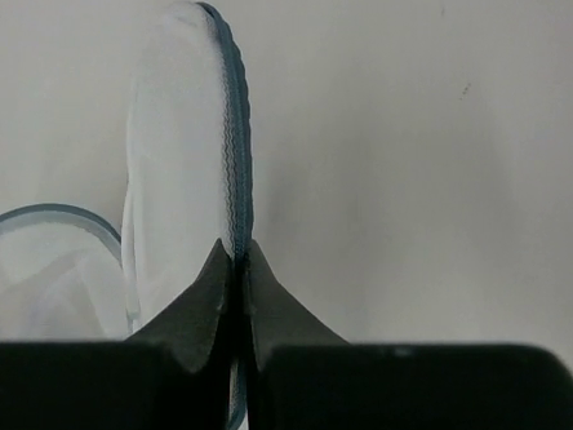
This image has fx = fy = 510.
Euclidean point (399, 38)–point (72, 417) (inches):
15.5
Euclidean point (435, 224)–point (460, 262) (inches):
1.1
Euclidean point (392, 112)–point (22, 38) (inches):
15.3
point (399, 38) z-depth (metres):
0.384
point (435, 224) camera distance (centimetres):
34.4
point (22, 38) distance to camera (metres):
0.492
